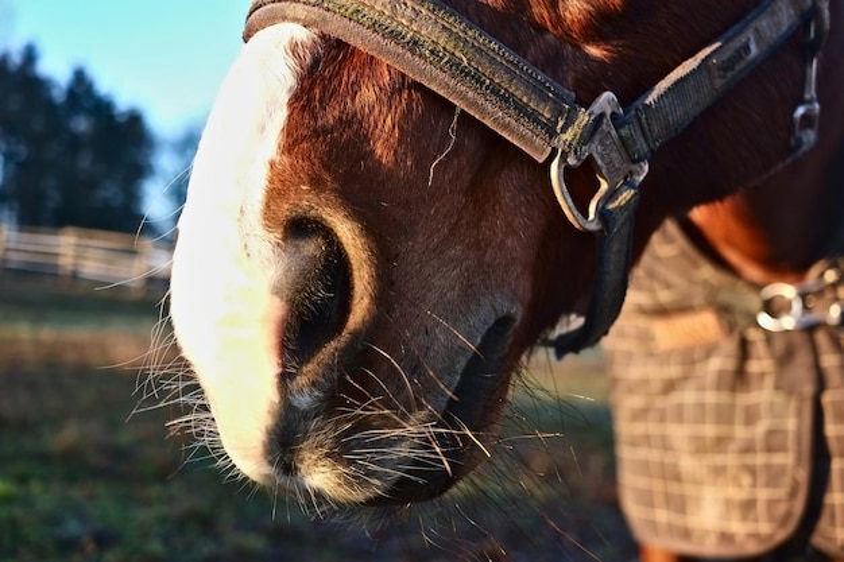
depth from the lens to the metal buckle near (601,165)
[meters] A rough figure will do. 0.67 meters
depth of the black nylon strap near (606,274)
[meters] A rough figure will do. 0.72 meters
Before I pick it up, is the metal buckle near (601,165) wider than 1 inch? Yes
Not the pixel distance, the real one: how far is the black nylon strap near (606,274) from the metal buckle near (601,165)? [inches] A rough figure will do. 3 inches
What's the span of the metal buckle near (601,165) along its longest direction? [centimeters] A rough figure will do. 7 centimeters
